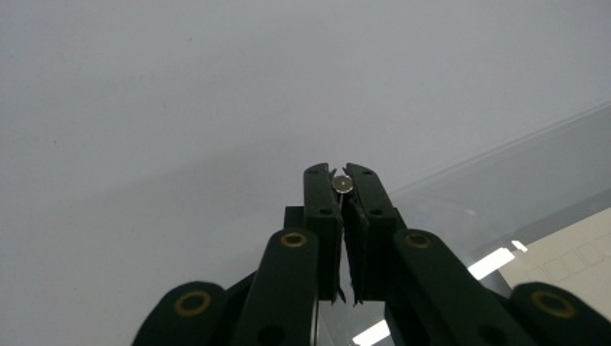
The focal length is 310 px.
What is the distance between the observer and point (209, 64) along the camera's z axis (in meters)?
0.180

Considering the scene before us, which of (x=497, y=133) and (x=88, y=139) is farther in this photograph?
(x=497, y=133)

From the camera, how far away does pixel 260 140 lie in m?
0.165

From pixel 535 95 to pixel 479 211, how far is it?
9.1cm

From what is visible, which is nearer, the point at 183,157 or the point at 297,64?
the point at 183,157

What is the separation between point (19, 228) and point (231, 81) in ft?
0.397

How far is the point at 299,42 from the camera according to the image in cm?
19.1

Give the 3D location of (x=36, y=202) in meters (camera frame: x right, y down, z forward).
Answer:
(-0.124, 0.014, 0.143)

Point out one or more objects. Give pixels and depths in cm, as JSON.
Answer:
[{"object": "small silver metal pin", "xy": [343, 185], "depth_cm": 9.7}]

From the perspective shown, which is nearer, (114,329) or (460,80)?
(114,329)

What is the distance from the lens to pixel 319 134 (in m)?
0.169

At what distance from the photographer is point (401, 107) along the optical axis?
0.180 metres

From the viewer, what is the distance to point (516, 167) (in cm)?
17.2

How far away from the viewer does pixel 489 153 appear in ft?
0.570

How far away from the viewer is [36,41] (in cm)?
17.6

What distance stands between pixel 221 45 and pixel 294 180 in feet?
0.314

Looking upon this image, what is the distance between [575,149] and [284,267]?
20.1 centimetres

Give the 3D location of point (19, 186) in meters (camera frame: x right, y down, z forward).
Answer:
(-0.134, 0.006, 0.145)
